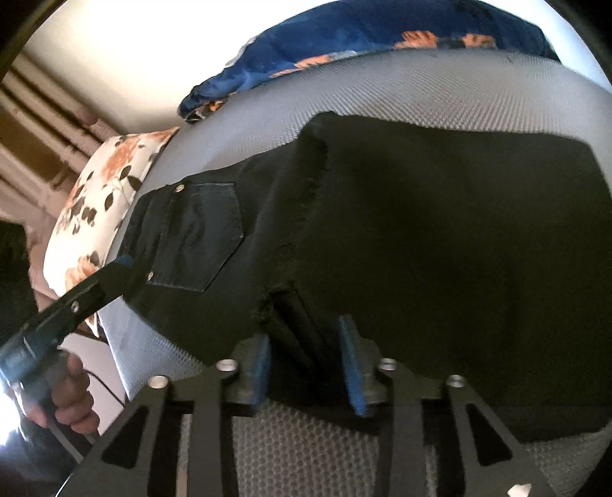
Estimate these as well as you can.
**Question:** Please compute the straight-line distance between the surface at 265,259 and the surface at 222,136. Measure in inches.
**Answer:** It's about 12.1 inches.

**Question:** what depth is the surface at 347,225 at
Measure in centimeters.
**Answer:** The surface at 347,225 sits about 15.0 centimeters away.

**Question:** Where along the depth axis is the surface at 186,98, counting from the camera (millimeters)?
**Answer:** I'd say 455 millimeters.

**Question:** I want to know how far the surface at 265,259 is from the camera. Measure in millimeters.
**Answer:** 169 millimeters or so.

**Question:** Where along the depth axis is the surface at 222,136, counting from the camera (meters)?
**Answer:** Around 0.357 meters.

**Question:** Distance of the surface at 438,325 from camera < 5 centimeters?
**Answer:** nope

